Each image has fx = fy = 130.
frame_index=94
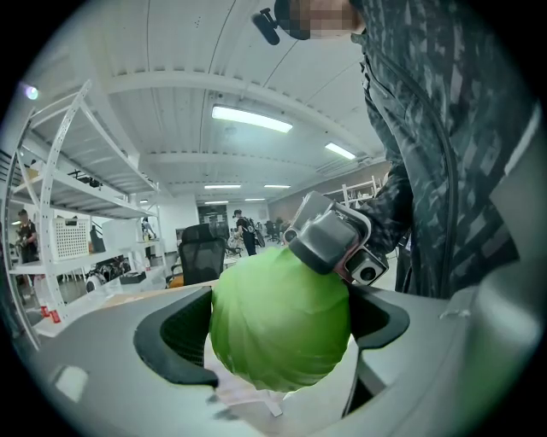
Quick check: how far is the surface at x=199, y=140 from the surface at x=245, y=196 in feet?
10.1
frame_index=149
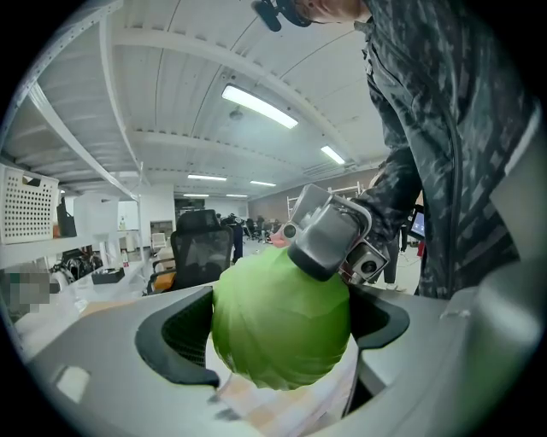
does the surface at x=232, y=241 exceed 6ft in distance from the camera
no
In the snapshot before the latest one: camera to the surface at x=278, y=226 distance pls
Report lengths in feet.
16.3
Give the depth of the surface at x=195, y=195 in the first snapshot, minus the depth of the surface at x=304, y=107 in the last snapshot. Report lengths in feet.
10.2
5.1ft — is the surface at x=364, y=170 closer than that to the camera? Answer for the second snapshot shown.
no
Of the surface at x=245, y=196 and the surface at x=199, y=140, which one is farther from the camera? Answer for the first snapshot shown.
surface at x=245, y=196
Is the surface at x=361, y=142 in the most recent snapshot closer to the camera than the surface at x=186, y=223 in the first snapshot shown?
yes
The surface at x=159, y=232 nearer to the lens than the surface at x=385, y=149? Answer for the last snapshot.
no
